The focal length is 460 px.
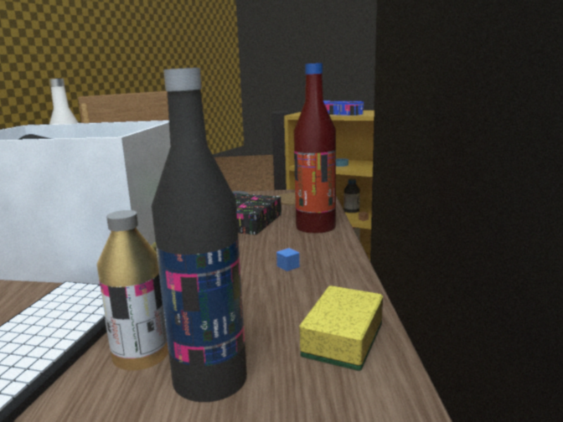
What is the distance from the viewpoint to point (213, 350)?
0.42 metres

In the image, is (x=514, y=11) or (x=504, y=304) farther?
(x=504, y=304)

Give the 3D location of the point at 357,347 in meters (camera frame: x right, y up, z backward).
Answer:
(0.075, -0.136, -0.469)

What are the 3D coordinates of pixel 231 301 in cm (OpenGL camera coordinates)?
(-4.5, -8.3, -42.0)

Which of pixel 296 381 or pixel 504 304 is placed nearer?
pixel 296 381

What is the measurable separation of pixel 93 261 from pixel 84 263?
0.02 meters

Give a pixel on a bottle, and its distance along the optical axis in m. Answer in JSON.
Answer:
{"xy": [315, 159], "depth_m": 0.829}

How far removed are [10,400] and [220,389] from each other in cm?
19.6

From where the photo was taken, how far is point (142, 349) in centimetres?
47.6

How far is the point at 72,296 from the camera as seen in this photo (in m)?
0.61

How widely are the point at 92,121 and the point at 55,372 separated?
5.874 ft

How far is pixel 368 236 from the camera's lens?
1.86m

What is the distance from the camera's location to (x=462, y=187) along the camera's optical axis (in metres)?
0.63

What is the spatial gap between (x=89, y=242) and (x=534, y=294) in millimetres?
560

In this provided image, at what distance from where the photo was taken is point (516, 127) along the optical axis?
489 millimetres

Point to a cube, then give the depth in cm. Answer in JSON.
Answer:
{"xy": [288, 259], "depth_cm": 70.7}

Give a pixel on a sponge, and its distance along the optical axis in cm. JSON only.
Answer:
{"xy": [342, 327], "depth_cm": 48.3}

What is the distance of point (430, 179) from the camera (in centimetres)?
75.7

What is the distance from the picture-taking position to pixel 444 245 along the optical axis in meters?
0.70
